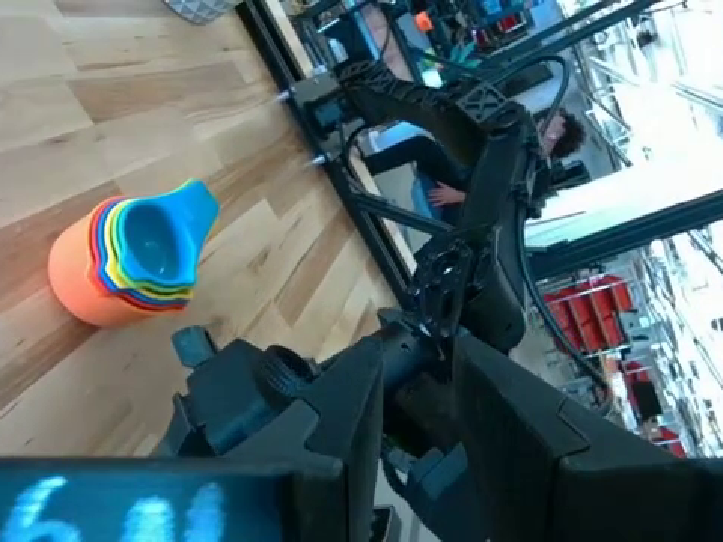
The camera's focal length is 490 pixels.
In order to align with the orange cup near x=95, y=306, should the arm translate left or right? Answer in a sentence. Relative to the gripper, the orange cup near x=95, y=306 is on the left.
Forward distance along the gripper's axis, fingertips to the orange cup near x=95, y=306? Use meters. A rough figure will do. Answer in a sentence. To be level with the orange cup near x=95, y=306, the gripper must still advance 0.19 m.
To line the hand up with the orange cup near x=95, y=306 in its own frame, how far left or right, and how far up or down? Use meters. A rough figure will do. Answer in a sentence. To line the gripper up with the orange cup near x=95, y=306 in its own frame, it should move 0.19 m to the left and 0.07 m down.
